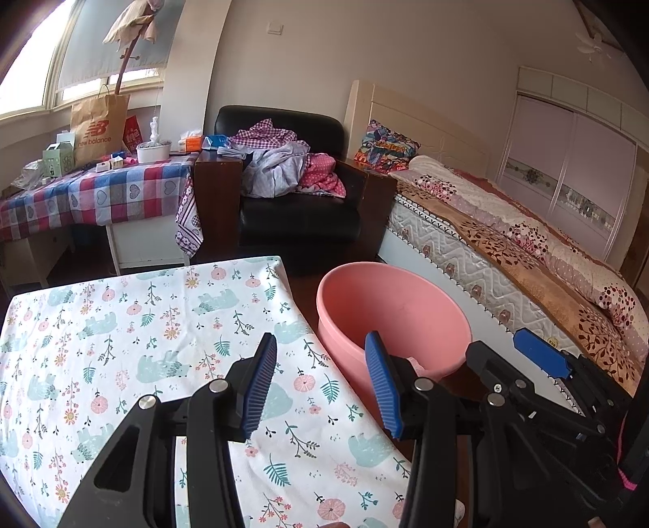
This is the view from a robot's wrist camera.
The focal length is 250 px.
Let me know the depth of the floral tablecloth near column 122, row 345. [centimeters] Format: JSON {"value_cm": 21.9}
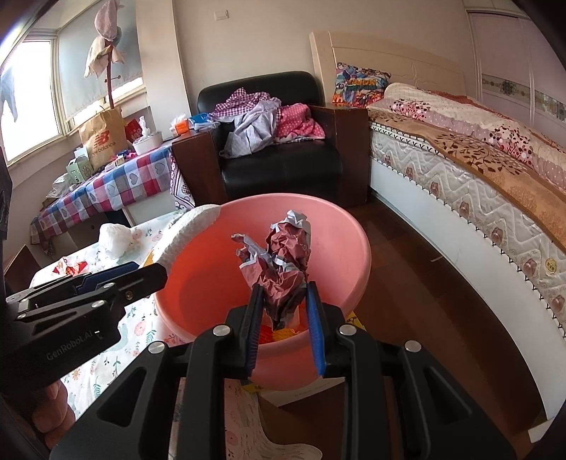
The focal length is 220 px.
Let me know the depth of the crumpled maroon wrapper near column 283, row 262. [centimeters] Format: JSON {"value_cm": 12.9}
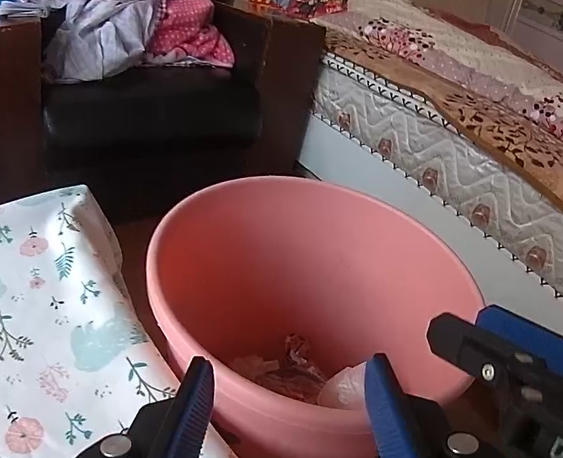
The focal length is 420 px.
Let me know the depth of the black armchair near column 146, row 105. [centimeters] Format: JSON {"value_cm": 91.1}
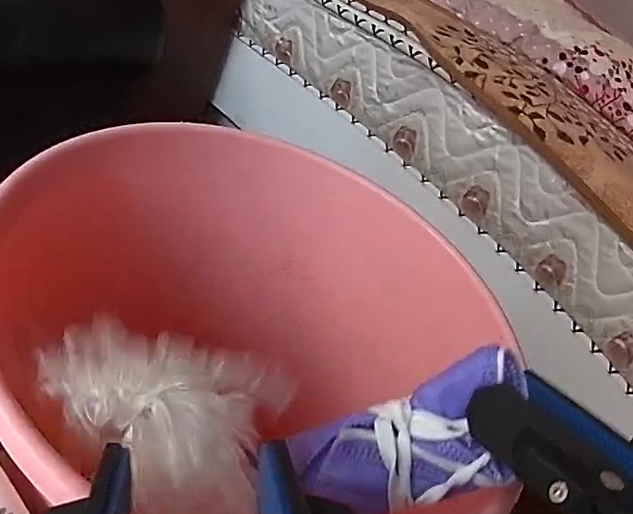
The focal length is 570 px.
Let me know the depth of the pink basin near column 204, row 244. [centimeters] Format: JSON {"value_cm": 29.7}
